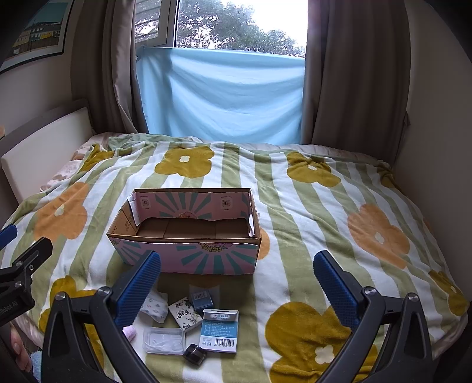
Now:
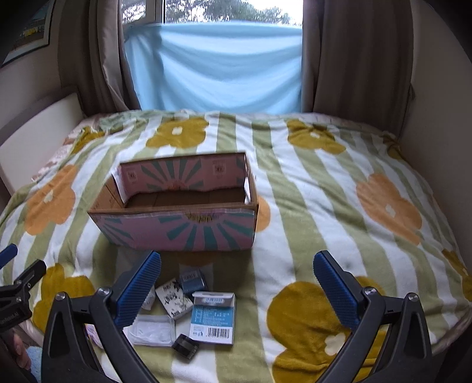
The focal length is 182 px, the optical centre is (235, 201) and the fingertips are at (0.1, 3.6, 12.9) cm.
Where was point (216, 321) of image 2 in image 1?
[223, 333]
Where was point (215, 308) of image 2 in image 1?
[222, 322]
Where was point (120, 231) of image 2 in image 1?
[137, 254]
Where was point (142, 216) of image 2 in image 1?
[160, 243]
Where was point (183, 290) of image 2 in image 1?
[194, 307]
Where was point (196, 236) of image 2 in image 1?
[207, 263]
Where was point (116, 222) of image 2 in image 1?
[135, 246]
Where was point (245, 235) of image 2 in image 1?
[248, 263]
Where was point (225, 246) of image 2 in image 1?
[231, 272]
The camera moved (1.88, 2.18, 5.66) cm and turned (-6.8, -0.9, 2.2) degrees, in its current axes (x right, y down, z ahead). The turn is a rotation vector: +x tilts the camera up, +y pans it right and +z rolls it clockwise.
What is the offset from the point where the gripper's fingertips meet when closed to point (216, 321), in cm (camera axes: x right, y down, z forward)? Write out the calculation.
Same point in image 1: (223, 333)
Lens distortion: too large to triangulate
Depth ~ 22.7 cm
Right of the camera ~ -2.8 cm
Down from the camera ~ 17.8 cm
From the fingertips = (right, down, depth) - fingertips = (-2.8, 17.8, 22.7) - (0.1, 3.6, 12.9) = (-2.9, 14.2, 9.8) cm
Would closing now pinch that exact spot? no
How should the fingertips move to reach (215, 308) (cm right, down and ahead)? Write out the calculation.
Same point in image 1: (222, 322)
Lens distortion: significant, but it mostly cancels in the depth
Corrected for the turn = (222, 322) rotated by (6.8, 0.9, -2.2) degrees = (230, 293)
Shift in x = 230 - 215 = 15 px
Pixels from centre = 230 - 235 = -5 px
Depth = (focal length * move right - pixels from centre * move ahead) / shift = (182 * 1.88 - (-5) * 5.66) / 15 = (342.16 - (-28.3)) / 15 = 370.46 / 15 = 24.7 cm
Right of the camera ~ -3.2 cm
Down from the camera ~ 16.6 cm
From the fingertips = (right, down, depth) - fingertips = (-3.2, 16.6, 24.7) - (0.1, 3.6, 12.9) = (-3.3, 13.0, 11.8) cm
Would closing now pinch that exact spot? no
